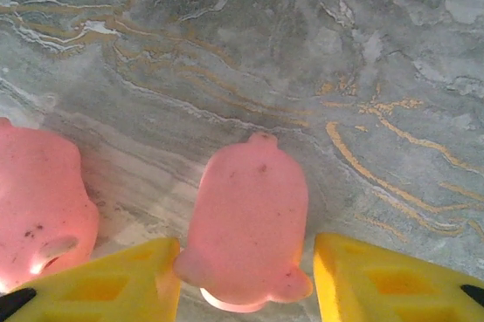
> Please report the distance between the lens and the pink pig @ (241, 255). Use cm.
8.0 centimeters
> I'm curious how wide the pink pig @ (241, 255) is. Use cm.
2.9 centimeters
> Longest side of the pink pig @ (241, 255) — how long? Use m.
0.041 meters
